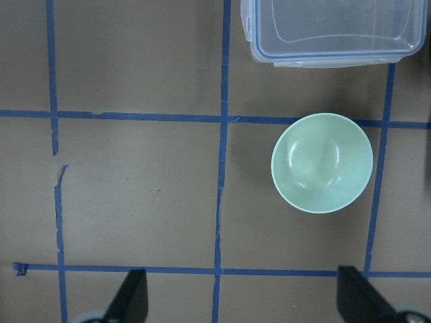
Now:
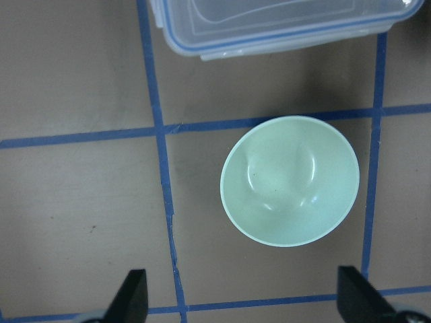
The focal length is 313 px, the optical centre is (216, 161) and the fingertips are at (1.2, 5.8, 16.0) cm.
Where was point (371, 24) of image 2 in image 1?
[388, 55]
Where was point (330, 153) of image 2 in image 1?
[352, 147]
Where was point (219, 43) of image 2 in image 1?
[288, 55]
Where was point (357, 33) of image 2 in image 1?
[377, 61]
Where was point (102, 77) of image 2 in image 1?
[188, 74]
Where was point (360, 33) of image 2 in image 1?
[379, 61]
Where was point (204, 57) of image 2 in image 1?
[276, 64]
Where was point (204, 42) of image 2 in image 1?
[278, 54]
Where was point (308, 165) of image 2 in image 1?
[333, 157]
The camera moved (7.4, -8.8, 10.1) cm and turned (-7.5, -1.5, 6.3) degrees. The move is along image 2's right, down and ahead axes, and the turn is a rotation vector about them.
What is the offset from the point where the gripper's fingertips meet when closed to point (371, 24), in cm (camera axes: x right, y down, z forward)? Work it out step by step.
Match in image 1: (388, 55)
Lens distortion: small
With the camera's turn undone = (388, 55) rotated by (7.5, 1.5, -6.3) degrees = (394, -16)
Shift in y = -16 - 24 = -40 px
Pixels from centre = -16 - 161 = -177 px
Depth = (focal length * move down - pixels from centre * move ahead) / shift = (313 * (-8.8) - (-177) * 10.1) / (-40) = (-2754.4 - (-1787.7)) / (-40) = -966.7 / (-40) = 24.2 cm
Right of the camera = (x - centre x) * depth / focal length = (371 - 216) * 24.2 / 313 = 12.0 cm
Down from the camera = (y - centre y) * depth / focal length = (24 - 161) * 24.2 / 313 = -10.6 cm
Offset = (right, down, depth) - fingertips = (12.0, -10.6, 24.2) - (1.2, 5.8, 16.0) = (10.8, -16.4, 8.2) cm
If I closed now, would that point be between the fingertips? no
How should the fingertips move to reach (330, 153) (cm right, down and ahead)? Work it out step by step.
Match in image 1: (352, 147)
Lens distortion: small
With the camera's turn undone = (352, 147) rotated by (7.5, 1.5, -6.3) degrees = (360, 89)
Shift in y = 89 - 153 = -64 px
Pixels from centre = 89 - 161 = -72 px
Depth = (focal length * move down - pixels from centre * move ahead) / shift = (313 * (-8.8) - (-72) * 10.1) / (-64) = (-2754.4 - (-727.2)) / (-64) = -2027.2 / (-64) = 31.7 cm
Right of the camera = (x - centre x) * depth / focal length = (330 - 216) * 31.7 / 313 = 11.5 cm
Down from the camera = (y - centre y) * depth / focal length = (153 - 161) * 31.7 / 313 = -0.8 cm
Offset = (right, down, depth) - fingertips = (11.5, -0.8, 31.7) - (1.2, 5.8, 16.0) = (10.3, -6.6, 15.7) cm
If I closed now, would that point be between the fingertips? no
